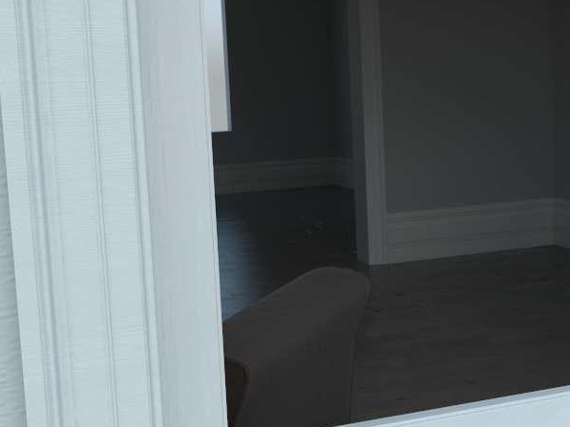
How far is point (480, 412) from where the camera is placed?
1161 millimetres

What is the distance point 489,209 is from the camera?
6.28 m

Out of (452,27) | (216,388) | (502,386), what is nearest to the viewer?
(216,388)

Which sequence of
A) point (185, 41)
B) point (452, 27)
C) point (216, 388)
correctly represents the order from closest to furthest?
point (185, 41), point (216, 388), point (452, 27)

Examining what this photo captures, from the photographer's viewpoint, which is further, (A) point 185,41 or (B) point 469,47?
(B) point 469,47

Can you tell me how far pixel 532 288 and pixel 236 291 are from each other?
185cm

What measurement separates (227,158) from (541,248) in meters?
4.96

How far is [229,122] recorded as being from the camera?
10.5 m

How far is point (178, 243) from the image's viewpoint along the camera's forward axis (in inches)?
39.5

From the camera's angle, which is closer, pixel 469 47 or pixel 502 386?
pixel 502 386

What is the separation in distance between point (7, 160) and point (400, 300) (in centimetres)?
442

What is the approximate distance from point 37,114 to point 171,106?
0.23 metres

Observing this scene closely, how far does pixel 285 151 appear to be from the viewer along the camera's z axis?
10659 mm

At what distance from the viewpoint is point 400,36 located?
19.4ft

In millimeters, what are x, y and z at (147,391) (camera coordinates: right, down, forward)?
(-138, 179, 863)

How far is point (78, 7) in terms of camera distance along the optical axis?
789 mm

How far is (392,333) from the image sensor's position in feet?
14.5

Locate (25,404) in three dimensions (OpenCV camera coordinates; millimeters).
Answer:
(-253, 186, 837)

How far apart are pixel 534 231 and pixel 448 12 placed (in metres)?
1.77

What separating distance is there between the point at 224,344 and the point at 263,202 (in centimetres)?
779

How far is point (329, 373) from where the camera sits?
7.25 ft

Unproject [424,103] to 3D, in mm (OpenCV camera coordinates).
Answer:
(1000, -791, 6039)

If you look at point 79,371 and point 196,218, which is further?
point 196,218
